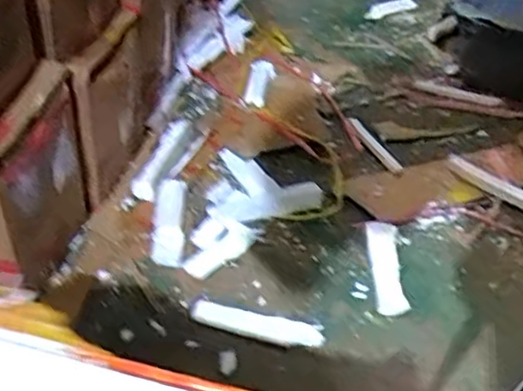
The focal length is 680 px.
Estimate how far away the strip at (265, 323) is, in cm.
75.1
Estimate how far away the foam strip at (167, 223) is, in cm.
84.0
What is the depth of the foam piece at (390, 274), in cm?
81.3
